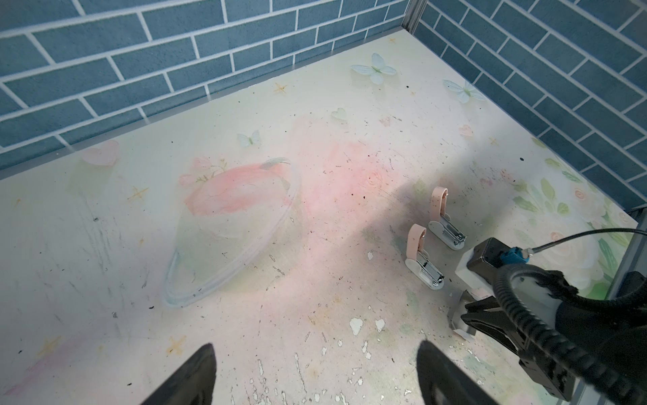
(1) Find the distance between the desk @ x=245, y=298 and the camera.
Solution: 30.9 cm
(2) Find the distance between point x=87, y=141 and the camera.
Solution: 37.3 cm
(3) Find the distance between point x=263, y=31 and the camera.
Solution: 44.0 cm
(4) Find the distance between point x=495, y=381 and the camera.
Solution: 31.8 cm
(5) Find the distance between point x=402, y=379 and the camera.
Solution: 30.1 cm
